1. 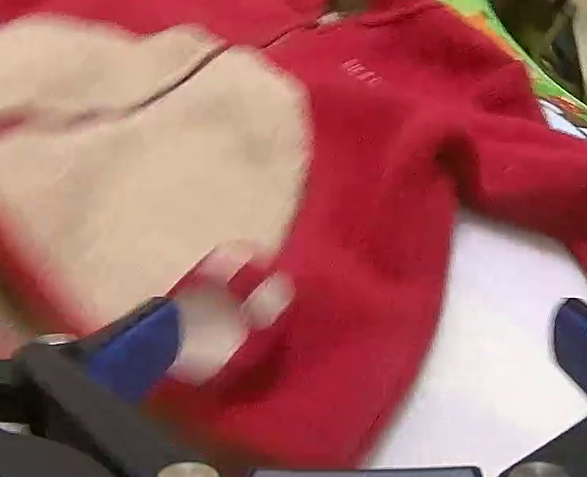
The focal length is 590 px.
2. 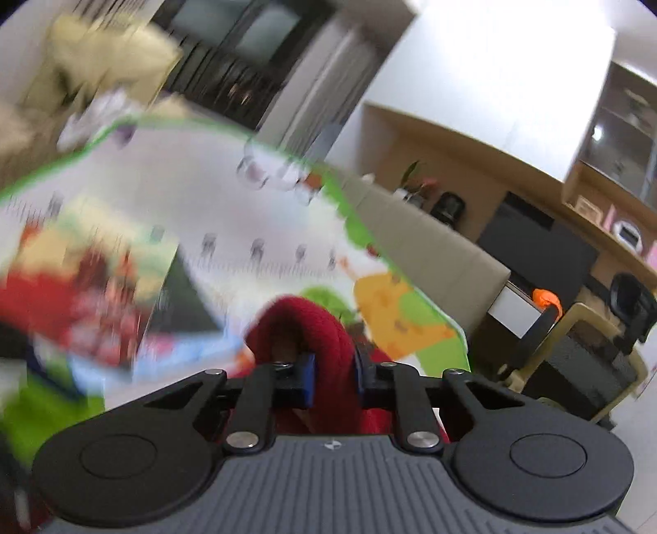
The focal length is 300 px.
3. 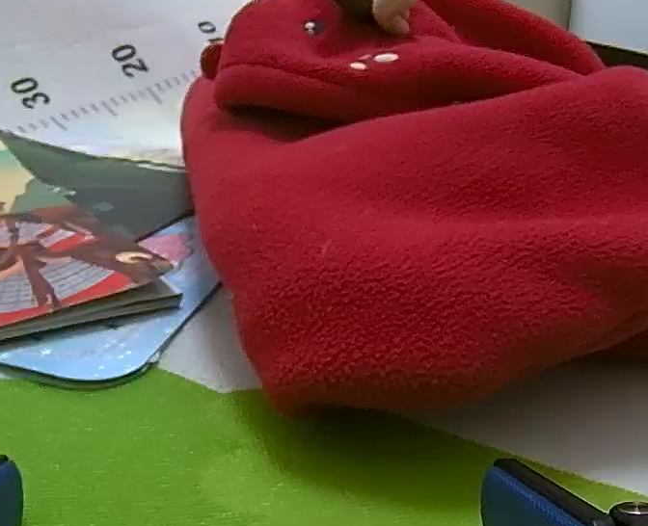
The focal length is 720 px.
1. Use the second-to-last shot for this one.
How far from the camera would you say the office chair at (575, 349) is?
77.8 cm
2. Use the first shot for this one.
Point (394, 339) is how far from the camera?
22.2 cm
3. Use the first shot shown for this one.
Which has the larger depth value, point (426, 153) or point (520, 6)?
point (520, 6)
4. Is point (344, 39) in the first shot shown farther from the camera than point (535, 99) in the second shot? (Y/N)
N
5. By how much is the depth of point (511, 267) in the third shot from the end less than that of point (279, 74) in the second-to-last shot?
194.0 cm
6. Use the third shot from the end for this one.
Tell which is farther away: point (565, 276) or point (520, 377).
point (565, 276)
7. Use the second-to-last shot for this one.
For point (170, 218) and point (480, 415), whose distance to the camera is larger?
point (170, 218)
